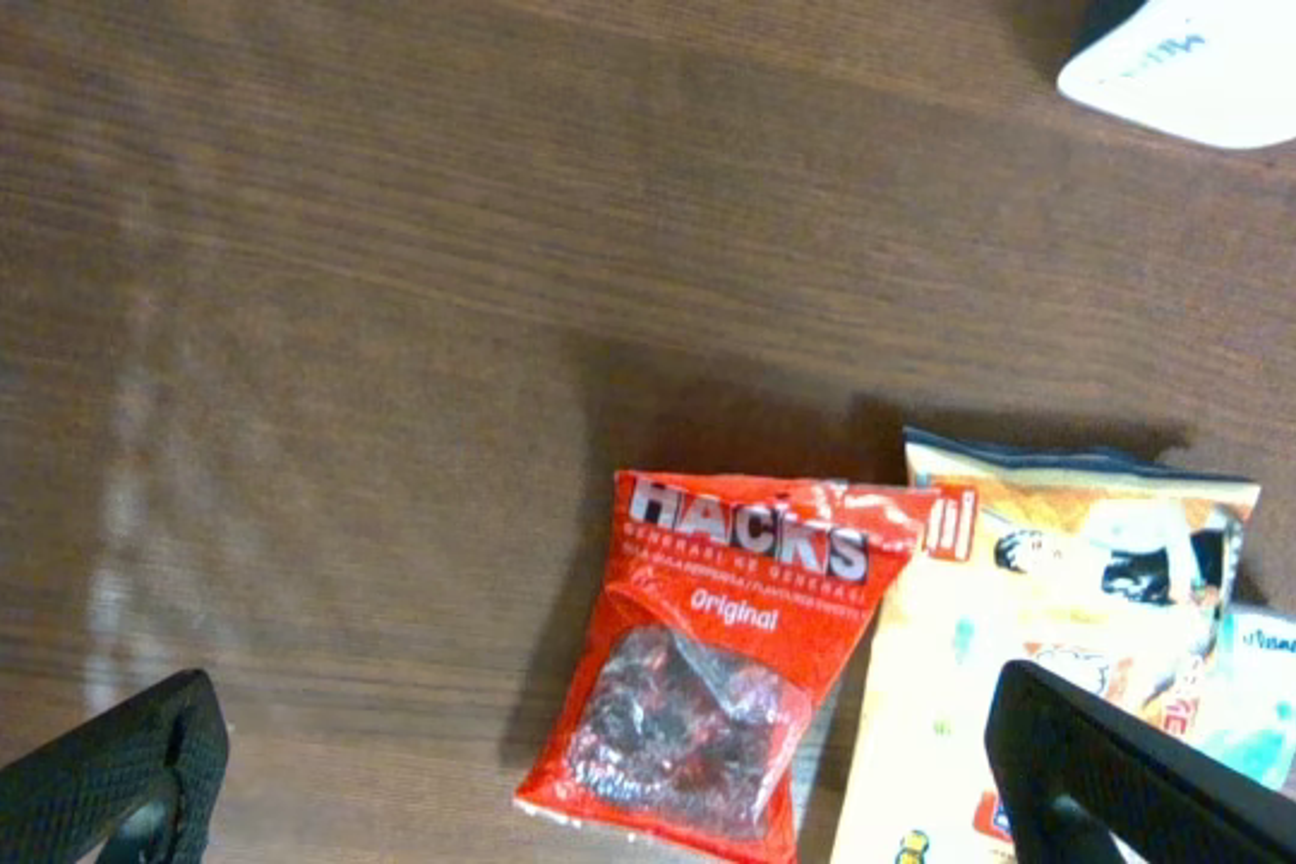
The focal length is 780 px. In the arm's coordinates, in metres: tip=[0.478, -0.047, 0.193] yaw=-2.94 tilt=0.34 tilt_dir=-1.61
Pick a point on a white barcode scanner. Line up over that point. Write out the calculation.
White barcode scanner: at (1237, 73)
Where the gripper would land: (564, 456)
Gap right in the picture ≈ 0.214 m
Gap up in the picture ≈ 0.132 m
Picture right, in the arm's axes = (cos(yaw), sin(yaw)) = (cos(-2.94), sin(-2.94)) = (-0.980, -0.200)
Picture up, in the arm's axes = (-sin(yaw), cos(yaw)) = (0.200, -0.980)
Move = gap right · picture right + gap up · picture up = 0.214 · (-0.980, -0.200) + 0.132 · (0.200, -0.980) = (-0.183, -0.172) m
New position = tip + move = (0.478, -0.047) + (-0.183, -0.172) = (0.295, -0.219) m
Length of the move = √((-0.183)² + (-0.172)²) = 0.251 m
Lined up to begin with (within 0.02 m)? 0.251 ≥ 0.02, so no
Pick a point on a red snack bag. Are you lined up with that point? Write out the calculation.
Red snack bag: at (757, 562)
Where the gripper would land: (564, 456)
Gap right in the picture ≈ 0.067 m
Gap up in the picture ≈ -0.034 m
Picture right, in the arm's axes = (cos(yaw), sin(yaw)) = (cos(-2.94), sin(-2.94)) = (-0.980, -0.200)
Picture up, in the arm's axes = (-sin(yaw), cos(yaw)) = (0.200, -0.980)
Move = gap right · picture right + gap up · picture up = 0.067 · (-0.980, -0.200) + (-0.034) · (0.200, -0.980) = (-0.072, 0.020) m
New position = tip + move = (0.478, -0.047) + (-0.072, 0.020) = (0.406, -0.027) m
Length of the move = √((-0.072)² + 0.020²) = 0.075 m
Lined up (within 0.02 m)? 0.075 ≥ 0.02, so no
